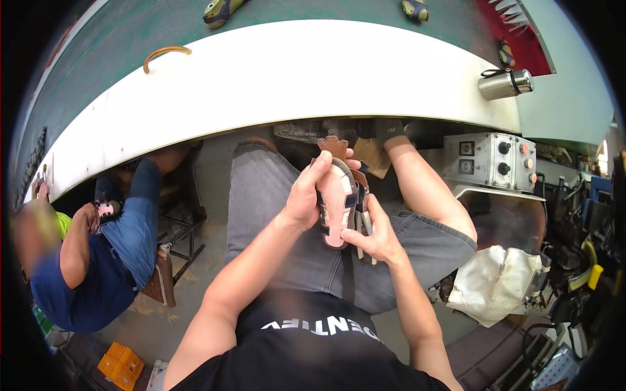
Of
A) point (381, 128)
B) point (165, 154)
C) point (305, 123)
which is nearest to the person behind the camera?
point (381, 128)

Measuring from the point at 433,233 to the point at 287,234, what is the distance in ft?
1.045

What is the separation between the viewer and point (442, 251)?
366 millimetres

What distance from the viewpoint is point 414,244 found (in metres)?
0.402

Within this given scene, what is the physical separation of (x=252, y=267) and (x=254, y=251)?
0.085 ft

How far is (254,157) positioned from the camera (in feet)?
1.385

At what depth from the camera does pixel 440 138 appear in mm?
1104

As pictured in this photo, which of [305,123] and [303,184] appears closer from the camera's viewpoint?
[303,184]

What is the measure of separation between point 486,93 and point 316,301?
2.307 feet

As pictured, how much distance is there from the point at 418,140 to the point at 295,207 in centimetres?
116.1

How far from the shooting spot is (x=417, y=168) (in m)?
0.457

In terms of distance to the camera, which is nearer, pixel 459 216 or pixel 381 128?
pixel 459 216

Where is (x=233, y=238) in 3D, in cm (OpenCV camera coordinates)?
(-19.7, 8.4, 41.7)

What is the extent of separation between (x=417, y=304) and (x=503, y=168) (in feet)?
1.761

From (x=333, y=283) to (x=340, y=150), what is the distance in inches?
10.06

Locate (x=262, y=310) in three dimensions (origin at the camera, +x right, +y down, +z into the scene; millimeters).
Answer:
(-106, 198, 314)

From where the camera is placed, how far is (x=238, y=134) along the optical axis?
1.059 metres

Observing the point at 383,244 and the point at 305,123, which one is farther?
the point at 305,123

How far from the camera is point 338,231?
33.6 centimetres

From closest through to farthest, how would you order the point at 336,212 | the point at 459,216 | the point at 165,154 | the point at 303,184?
the point at 303,184
the point at 336,212
the point at 459,216
the point at 165,154

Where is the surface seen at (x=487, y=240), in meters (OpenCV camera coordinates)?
(0.562, 0.133, 0.493)

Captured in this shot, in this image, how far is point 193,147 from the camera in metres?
0.966

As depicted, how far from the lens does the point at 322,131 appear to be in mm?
992
